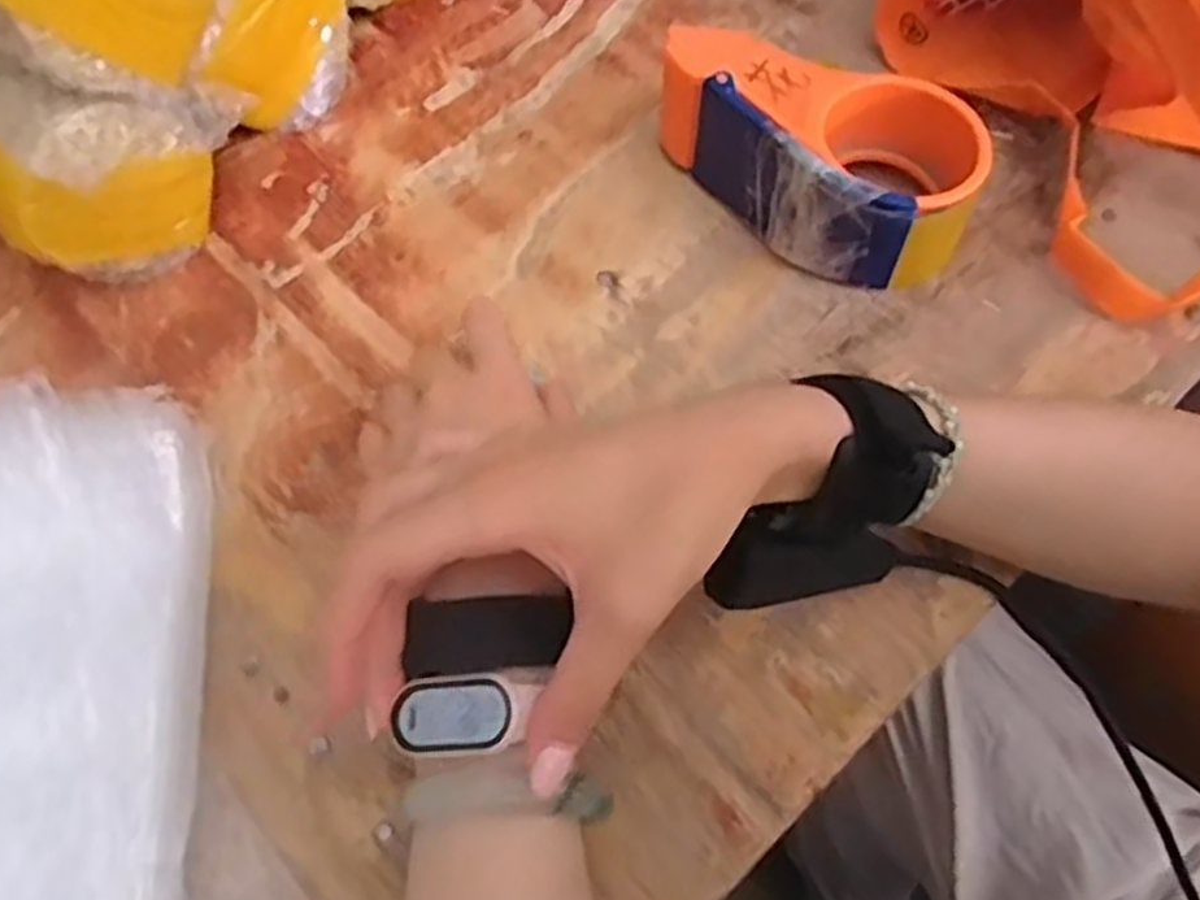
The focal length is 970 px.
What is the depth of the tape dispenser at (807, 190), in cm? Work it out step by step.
Opposite edges: (661, 91), (988, 178)
True size ≈ 15.9 cm
Size in pixels = √((988 - 661)² + (178 - 91)²) = 338 px
Depth = focal length × true size / size in pixels = 970 × 15.9 / 338 = 45.6 cm
